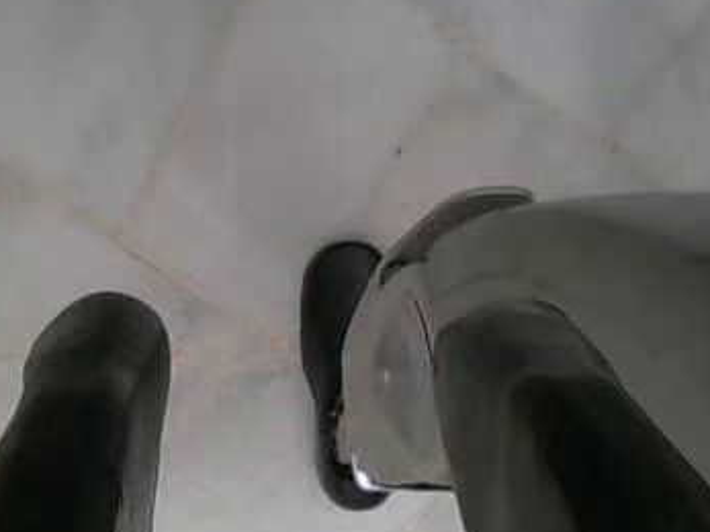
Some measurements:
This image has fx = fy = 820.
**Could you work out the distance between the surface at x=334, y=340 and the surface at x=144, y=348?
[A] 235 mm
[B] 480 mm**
B

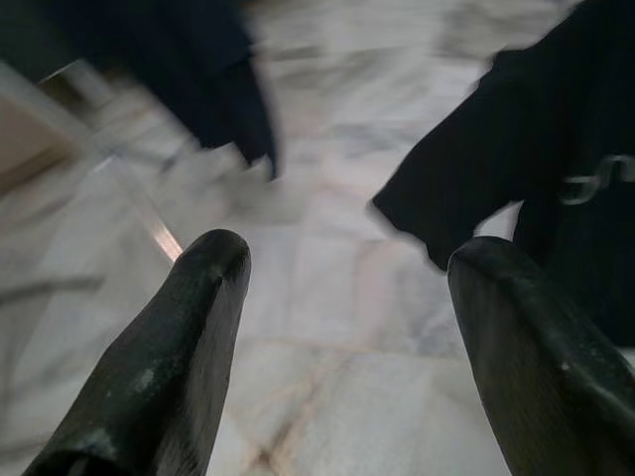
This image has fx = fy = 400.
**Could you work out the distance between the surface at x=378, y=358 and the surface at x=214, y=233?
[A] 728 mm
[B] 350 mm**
A

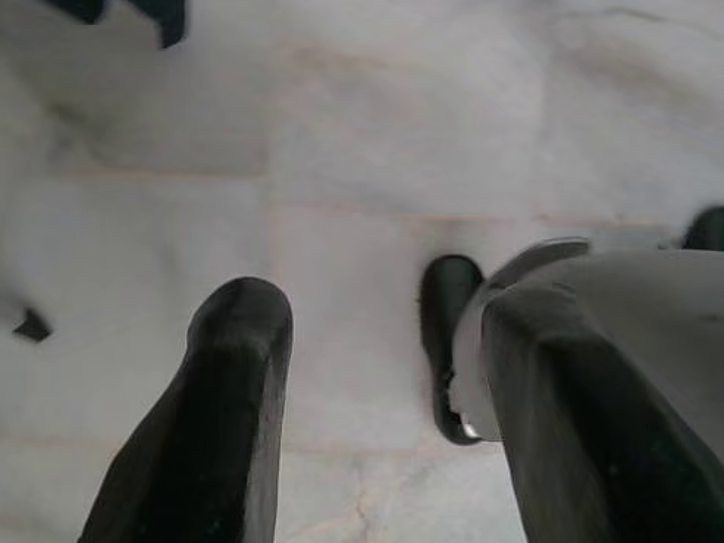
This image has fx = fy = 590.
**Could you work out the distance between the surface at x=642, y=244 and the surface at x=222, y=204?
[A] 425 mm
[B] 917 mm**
A

